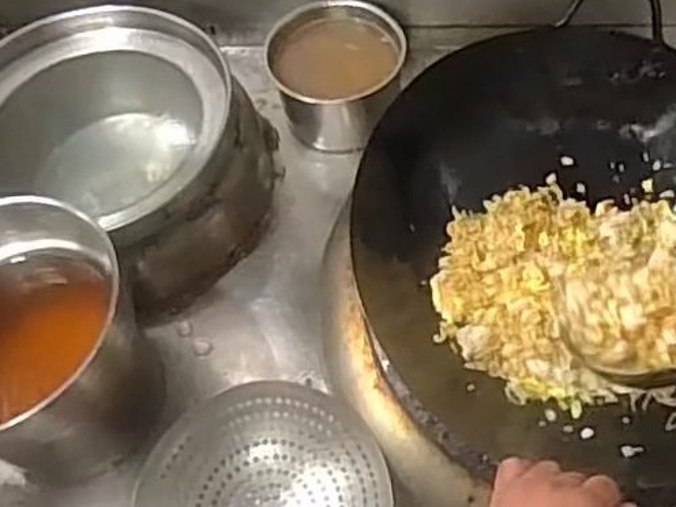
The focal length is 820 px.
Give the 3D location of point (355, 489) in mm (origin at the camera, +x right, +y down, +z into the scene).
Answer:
(19, 230, 828)

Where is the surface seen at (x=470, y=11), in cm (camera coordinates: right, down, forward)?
(18.9, -34.3, 113.3)

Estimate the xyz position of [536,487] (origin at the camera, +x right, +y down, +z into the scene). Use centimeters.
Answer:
(14.5, 16.8, 60.2)

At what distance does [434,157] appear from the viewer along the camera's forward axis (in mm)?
781

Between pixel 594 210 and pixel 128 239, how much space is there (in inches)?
19.43

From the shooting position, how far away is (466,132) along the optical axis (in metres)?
0.81

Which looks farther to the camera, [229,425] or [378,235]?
[229,425]

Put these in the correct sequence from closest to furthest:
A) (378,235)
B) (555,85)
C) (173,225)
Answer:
1. (378,235)
2. (555,85)
3. (173,225)

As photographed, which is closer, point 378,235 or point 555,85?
point 378,235

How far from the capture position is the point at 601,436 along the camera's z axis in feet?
2.38

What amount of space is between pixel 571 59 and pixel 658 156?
136mm

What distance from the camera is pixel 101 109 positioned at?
107.2 cm

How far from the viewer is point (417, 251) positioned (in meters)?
0.76

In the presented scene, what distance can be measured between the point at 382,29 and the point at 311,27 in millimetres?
92

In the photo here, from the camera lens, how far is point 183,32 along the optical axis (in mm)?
991

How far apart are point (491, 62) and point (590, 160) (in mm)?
152

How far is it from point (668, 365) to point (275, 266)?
51.1 centimetres

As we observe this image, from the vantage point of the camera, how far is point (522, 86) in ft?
2.70

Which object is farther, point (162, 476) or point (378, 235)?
point (162, 476)

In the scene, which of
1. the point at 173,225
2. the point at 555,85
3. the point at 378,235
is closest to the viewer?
the point at 378,235

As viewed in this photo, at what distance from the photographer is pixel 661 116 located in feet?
2.70

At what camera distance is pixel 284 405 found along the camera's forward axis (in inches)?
34.47

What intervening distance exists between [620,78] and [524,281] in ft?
0.77
